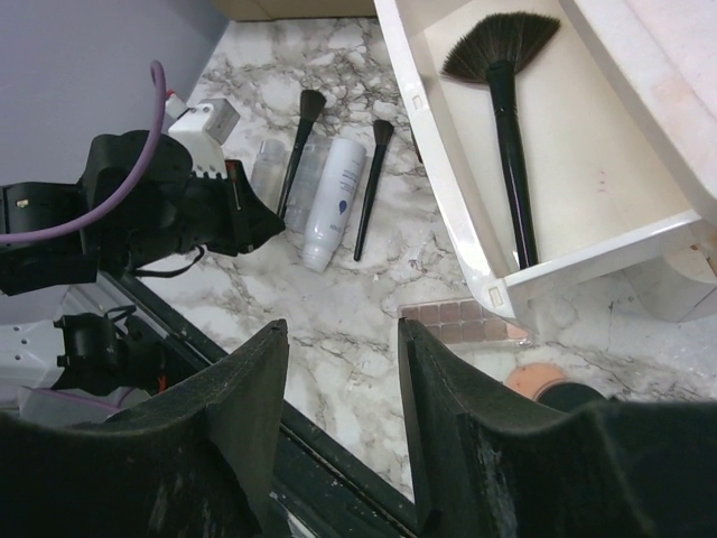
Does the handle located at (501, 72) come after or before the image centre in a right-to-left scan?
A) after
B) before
B)

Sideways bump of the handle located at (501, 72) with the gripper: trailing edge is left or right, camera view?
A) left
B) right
A)

